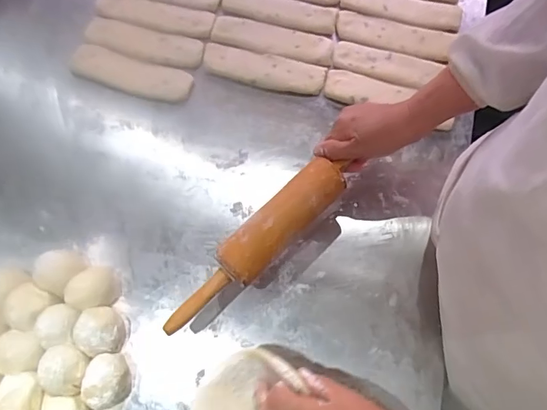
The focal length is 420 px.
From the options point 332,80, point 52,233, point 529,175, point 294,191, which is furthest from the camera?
point 332,80

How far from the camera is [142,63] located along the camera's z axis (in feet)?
2.08

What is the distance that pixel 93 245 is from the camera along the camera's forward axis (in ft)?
1.82

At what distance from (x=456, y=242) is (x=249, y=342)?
0.27 m

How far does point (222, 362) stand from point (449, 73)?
410mm

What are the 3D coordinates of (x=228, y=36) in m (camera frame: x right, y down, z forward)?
(-0.069, -0.257, 0.645)

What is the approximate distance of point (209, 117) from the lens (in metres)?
0.61

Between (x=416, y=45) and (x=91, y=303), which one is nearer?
(x=91, y=303)

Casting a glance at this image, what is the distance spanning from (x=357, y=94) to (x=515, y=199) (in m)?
0.39

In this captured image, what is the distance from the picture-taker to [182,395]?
1.634ft

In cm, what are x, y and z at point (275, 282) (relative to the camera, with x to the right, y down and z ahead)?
(0.3, 9.8, 53.4)

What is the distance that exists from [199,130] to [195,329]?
277mm

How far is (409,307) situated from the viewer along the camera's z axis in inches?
20.40

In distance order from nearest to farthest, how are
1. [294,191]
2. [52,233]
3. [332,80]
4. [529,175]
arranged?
[529,175]
[294,191]
[52,233]
[332,80]

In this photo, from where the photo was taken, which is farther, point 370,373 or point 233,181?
point 233,181

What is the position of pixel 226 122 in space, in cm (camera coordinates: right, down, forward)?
(-6.7, -11.9, 60.8)

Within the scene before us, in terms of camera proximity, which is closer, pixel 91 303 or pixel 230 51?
pixel 91 303

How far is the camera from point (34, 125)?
6.973 feet

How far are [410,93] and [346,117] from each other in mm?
178

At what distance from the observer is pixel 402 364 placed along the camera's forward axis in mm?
496

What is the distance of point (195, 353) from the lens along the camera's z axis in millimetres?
515

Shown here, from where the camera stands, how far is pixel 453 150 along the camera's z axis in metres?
0.59

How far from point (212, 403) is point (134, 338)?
0.480 ft
